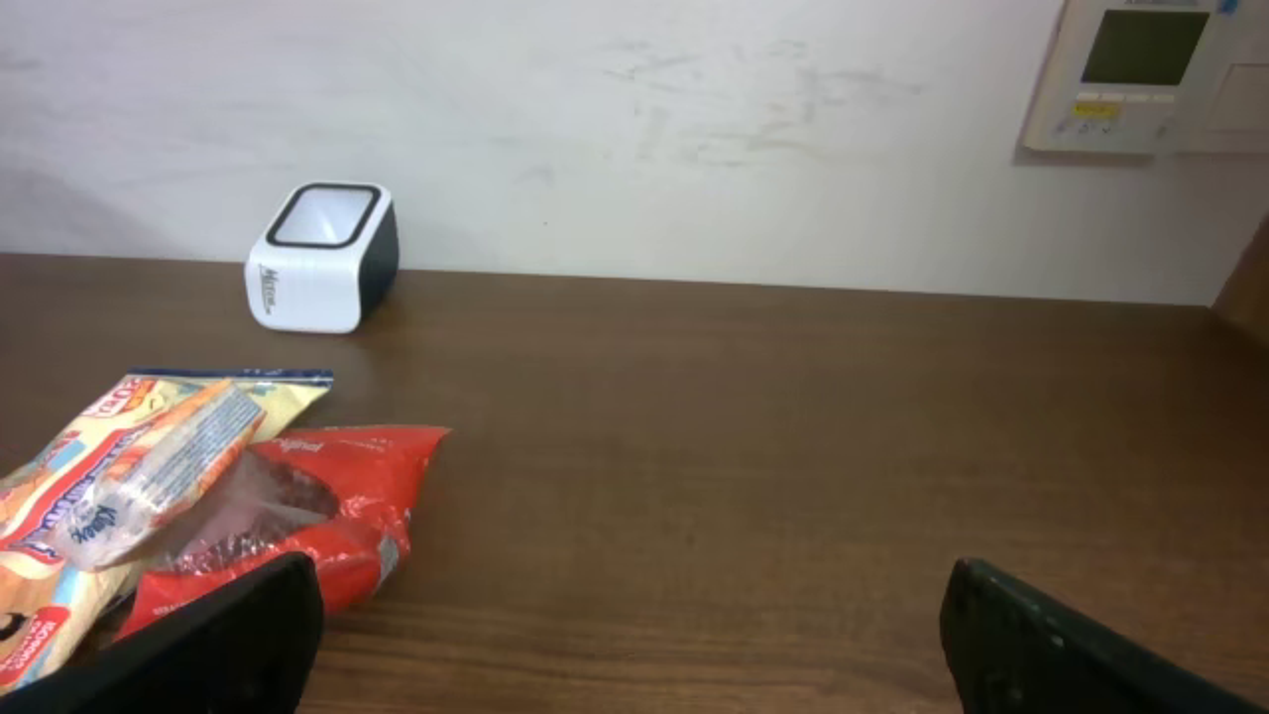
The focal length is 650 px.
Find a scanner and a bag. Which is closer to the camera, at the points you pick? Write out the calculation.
Scanner: at (324, 252), depth ≈ 49.1 cm
Bag: at (119, 494), depth ≈ 29.5 cm
Comparison: 29.5 < 49.1
Closer: bag
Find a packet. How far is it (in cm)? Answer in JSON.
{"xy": [298, 520], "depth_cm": 27.4}
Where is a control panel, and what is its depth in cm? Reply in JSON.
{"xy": [1139, 72], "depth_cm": 54.6}
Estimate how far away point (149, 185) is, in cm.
59.9
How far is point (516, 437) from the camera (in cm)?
40.5
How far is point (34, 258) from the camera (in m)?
0.612
